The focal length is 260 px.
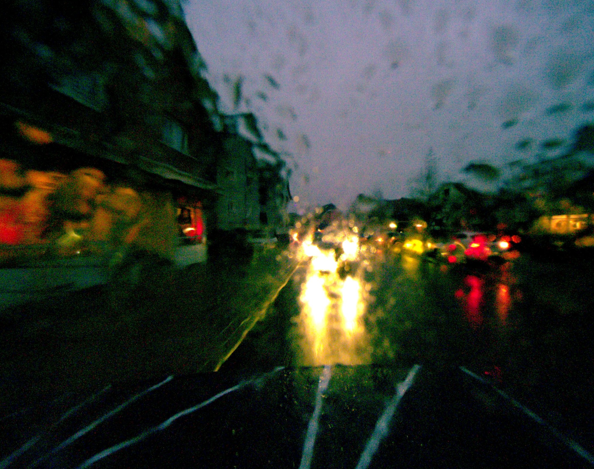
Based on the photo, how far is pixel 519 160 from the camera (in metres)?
30.2

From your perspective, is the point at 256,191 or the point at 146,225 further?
the point at 256,191

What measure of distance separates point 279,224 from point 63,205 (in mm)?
25378

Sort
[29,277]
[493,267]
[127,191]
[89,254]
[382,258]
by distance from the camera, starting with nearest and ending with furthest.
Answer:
1. [29,277]
2. [89,254]
3. [127,191]
4. [493,267]
5. [382,258]

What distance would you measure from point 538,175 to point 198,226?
115ft

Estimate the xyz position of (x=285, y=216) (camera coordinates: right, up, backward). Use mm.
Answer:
(-1338, 2452, -35816)

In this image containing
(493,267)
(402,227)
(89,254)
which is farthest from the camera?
(402,227)

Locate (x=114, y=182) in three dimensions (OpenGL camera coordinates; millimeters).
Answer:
(-4999, 1439, -8000)

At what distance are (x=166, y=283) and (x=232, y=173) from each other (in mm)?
13964

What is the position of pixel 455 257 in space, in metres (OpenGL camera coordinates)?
(7.24, -1.04, -11.19)

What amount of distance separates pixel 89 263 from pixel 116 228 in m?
1.13

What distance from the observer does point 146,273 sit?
31.1 ft

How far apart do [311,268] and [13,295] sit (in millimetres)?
8776

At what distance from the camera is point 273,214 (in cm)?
3201

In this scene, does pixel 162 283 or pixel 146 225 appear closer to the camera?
pixel 162 283

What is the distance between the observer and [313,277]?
36.8ft

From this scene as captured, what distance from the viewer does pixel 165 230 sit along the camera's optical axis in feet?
34.5

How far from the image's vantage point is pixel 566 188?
81.2ft

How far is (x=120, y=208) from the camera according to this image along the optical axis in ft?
26.4

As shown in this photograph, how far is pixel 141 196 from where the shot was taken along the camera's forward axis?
10.4 m

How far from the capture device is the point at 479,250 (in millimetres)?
9867

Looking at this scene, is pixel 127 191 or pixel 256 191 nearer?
pixel 127 191

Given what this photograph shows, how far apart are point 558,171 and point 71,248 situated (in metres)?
37.6
